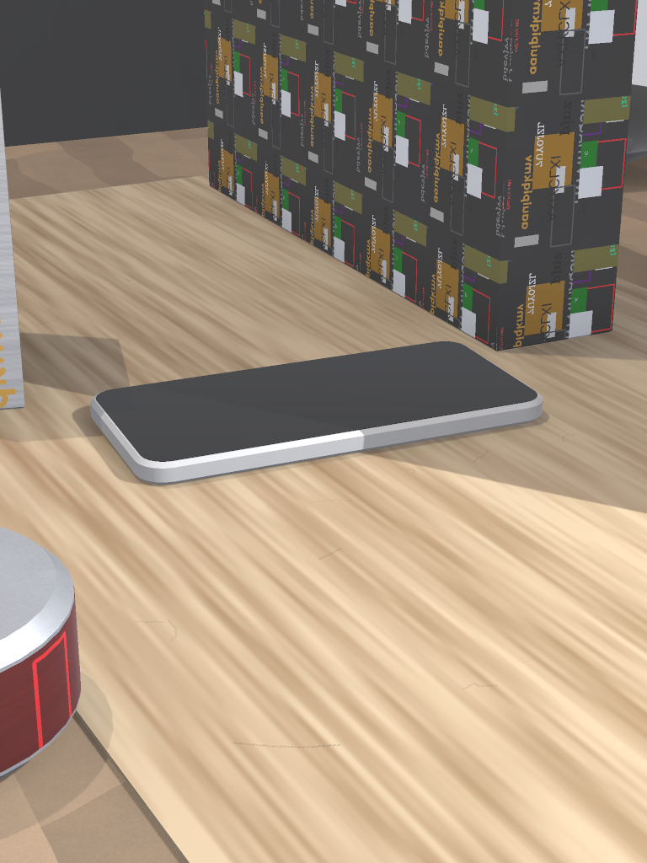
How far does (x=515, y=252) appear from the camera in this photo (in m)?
0.606

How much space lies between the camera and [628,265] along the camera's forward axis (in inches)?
28.98

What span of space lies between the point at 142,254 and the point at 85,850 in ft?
1.495

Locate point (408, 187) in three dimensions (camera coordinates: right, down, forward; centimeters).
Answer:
(3.7, -10.5, 66.2)

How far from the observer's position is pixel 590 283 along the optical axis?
0.628 metres

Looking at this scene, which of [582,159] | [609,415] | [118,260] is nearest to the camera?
[609,415]

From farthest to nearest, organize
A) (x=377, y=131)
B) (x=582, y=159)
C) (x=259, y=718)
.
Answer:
(x=377, y=131)
(x=582, y=159)
(x=259, y=718)

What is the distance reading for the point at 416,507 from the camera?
485 millimetres

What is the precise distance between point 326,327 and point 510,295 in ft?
0.269

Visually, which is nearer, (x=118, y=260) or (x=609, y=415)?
(x=609, y=415)

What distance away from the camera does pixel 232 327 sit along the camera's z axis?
0.647 meters

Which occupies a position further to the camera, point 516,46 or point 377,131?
point 377,131

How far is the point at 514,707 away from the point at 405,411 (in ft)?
0.578

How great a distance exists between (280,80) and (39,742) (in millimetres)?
480

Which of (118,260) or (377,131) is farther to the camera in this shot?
(118,260)

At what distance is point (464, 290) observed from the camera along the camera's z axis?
0.633 metres

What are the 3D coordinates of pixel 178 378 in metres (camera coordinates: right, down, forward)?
(-0.056, -0.020, 0.590)

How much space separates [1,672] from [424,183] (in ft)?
1.205

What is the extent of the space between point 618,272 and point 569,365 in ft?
0.451

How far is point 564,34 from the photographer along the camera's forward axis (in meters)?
0.580

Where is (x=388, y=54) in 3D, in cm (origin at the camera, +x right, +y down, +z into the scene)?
(2.8, -16.2, 65.8)

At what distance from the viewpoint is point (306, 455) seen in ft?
1.691

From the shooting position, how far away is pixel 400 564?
0.449 meters
